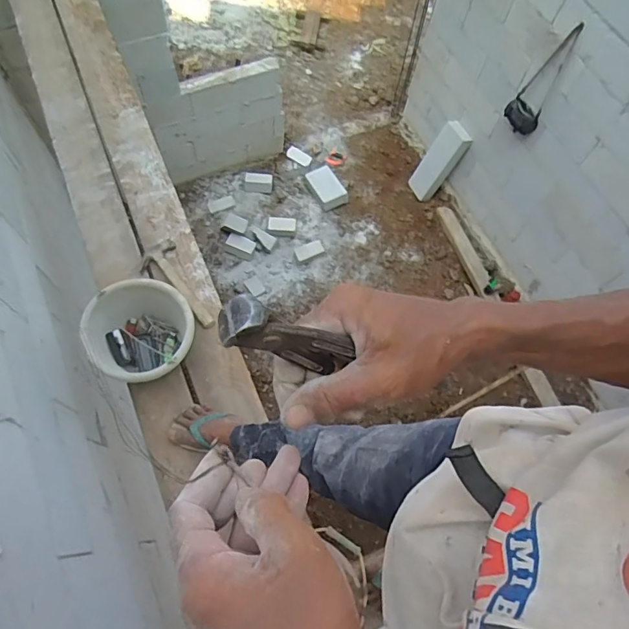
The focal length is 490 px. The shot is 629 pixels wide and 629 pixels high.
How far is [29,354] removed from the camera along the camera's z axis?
125.6cm

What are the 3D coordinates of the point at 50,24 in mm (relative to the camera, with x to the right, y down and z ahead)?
(-1050, -1150, 1950)

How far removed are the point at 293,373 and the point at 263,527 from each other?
0.320ft

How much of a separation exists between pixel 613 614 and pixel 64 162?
1792 millimetres

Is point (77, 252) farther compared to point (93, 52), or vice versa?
point (77, 252)

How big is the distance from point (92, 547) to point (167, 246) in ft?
2.688

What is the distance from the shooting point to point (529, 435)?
0.424 metres

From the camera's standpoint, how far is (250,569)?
241 millimetres

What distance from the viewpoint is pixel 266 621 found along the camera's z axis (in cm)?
22.5

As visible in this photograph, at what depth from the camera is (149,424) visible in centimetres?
124.3

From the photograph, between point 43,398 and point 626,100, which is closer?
point 43,398

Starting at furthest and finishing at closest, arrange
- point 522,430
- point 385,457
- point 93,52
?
1. point 93,52
2. point 385,457
3. point 522,430

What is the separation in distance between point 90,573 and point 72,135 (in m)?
1.328

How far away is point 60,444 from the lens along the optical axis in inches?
46.86

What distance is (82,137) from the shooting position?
1659mm

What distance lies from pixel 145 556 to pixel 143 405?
55.0cm

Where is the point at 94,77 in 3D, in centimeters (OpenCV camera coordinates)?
(-82.9, -89.0, 184.7)

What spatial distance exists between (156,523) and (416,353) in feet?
5.303

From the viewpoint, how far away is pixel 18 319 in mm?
1266

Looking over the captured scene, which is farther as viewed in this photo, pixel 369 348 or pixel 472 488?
pixel 472 488

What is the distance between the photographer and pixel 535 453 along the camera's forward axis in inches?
15.20

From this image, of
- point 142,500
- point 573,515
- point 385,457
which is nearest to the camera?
point 573,515

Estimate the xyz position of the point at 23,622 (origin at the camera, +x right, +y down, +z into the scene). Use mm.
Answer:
(-423, 447, 714)
